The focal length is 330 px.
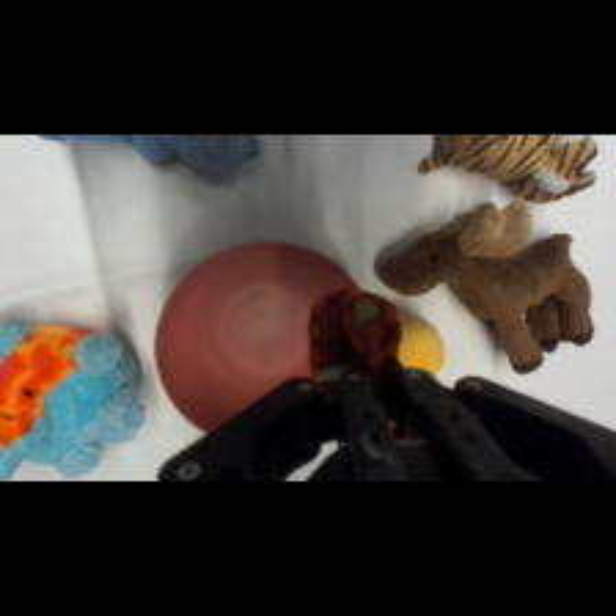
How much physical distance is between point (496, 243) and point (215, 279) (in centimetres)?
23.6

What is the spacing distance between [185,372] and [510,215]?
0.987ft

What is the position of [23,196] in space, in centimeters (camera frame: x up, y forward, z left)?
(9.1, 26.1, 22.4)

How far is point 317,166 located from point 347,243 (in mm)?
73

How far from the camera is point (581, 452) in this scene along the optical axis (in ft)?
0.287

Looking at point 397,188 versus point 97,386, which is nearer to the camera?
point 97,386

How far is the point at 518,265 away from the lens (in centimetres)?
30.1

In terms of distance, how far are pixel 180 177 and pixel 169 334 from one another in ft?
0.427

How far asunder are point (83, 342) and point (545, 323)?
43.2 centimetres

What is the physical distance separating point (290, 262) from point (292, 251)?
22mm

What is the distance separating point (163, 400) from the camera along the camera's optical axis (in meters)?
0.325

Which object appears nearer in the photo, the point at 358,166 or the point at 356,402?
the point at 356,402

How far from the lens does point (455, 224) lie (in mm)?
307

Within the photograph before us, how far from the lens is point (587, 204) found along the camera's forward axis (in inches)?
13.56

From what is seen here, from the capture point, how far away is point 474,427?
8.5 centimetres

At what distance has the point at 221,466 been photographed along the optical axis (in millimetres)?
80

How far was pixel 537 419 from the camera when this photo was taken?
9.7cm

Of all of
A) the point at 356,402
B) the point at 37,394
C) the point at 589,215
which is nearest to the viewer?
the point at 356,402

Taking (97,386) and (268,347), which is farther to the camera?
(268,347)

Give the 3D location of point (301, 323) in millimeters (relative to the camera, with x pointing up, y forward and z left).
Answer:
(-10, 324, 8)

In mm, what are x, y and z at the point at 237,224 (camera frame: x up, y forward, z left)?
(78, 293, 63)

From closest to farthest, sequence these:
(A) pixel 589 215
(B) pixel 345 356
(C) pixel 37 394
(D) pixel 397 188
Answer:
(B) pixel 345 356
(C) pixel 37 394
(D) pixel 397 188
(A) pixel 589 215

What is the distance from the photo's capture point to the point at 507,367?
38.5cm
